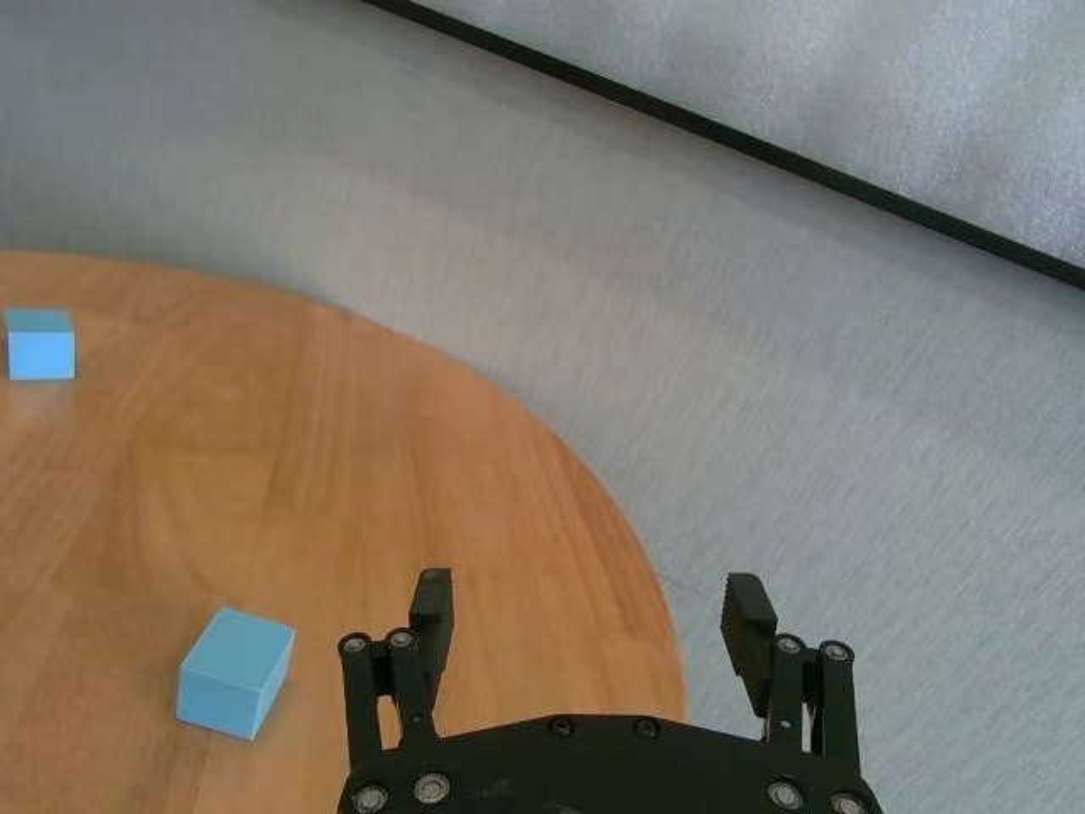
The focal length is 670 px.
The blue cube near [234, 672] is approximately 3.6cm in width.
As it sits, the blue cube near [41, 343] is 3.1cm tall.
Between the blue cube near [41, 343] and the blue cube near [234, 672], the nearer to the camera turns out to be the blue cube near [234, 672].
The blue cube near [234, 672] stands 3.0cm high.
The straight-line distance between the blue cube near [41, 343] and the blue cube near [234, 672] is 25.1cm.
